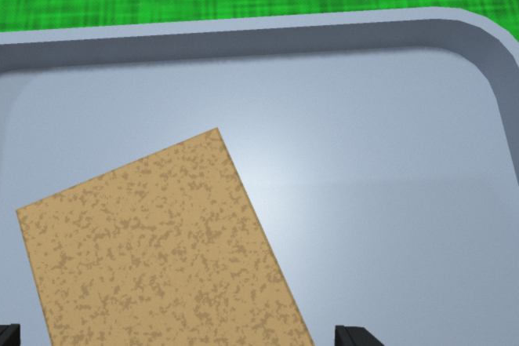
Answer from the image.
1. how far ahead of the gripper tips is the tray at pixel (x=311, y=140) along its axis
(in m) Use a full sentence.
For the fingertips to be even with the tray, the arm must advance 0.083 m.
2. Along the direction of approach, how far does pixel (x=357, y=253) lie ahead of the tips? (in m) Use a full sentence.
The gripper's remaining advance to be level with pixel (x=357, y=253) is 0.062 m.
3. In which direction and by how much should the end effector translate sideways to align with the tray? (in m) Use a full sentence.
Measured sideways from the fingers, the position of the tray is 0.048 m right.
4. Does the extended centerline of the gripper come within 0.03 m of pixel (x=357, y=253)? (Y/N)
N.
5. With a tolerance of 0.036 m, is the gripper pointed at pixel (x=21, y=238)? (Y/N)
N.
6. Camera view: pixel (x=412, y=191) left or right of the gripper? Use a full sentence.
For alignment with pixel (x=412, y=191), the direction of travel is right.
